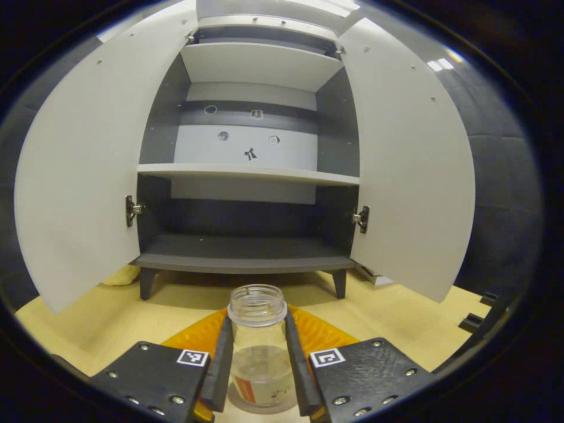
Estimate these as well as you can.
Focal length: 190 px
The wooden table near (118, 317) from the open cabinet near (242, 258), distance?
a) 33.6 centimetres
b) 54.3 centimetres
a
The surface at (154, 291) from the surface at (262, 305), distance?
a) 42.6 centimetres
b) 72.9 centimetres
a
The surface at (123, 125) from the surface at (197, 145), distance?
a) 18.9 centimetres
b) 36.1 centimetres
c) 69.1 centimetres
b
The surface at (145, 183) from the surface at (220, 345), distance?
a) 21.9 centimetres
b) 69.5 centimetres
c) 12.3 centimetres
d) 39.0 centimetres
d
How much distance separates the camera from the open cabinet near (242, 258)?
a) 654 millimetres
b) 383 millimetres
b
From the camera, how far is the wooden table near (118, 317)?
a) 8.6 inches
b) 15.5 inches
a
